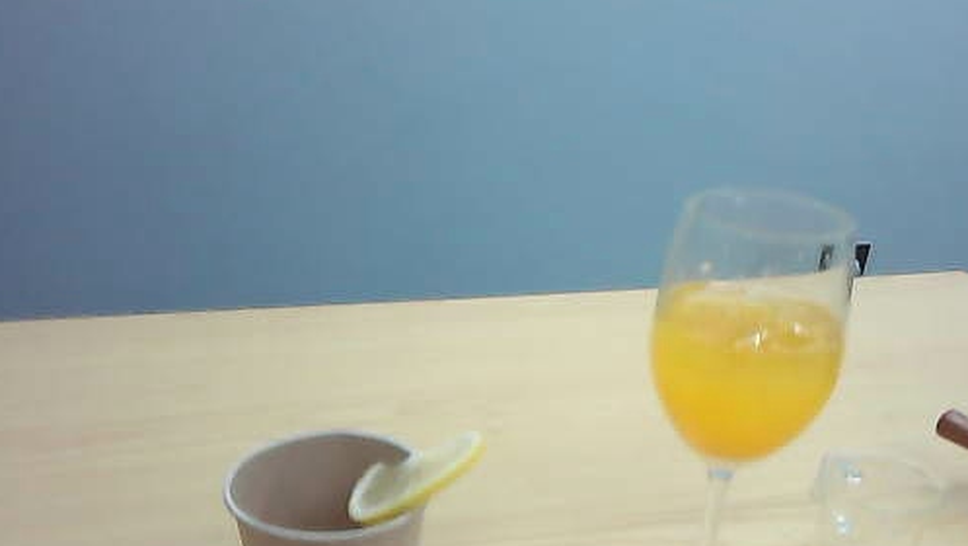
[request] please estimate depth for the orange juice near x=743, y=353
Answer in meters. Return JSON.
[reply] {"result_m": 0.325}
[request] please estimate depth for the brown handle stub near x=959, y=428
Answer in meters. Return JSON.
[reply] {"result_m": 0.541}
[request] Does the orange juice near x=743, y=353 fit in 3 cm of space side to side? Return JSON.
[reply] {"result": false}
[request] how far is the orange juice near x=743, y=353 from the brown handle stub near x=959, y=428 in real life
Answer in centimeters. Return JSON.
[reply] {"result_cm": 27.6}
